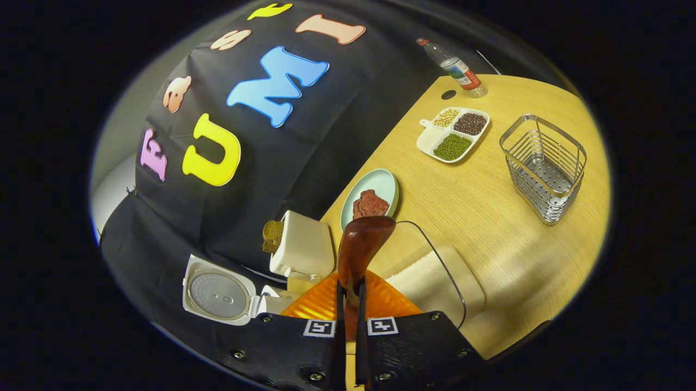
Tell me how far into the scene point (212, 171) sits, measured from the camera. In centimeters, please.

59.9 centimeters

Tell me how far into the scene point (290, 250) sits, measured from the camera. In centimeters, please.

39.9 centimeters

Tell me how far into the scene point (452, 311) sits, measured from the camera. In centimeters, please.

16.2 centimeters

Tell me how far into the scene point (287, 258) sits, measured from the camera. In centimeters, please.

39.3 centimeters

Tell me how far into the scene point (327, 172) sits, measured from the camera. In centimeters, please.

71.0 centimeters

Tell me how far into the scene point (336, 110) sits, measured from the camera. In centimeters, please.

57.5 centimeters

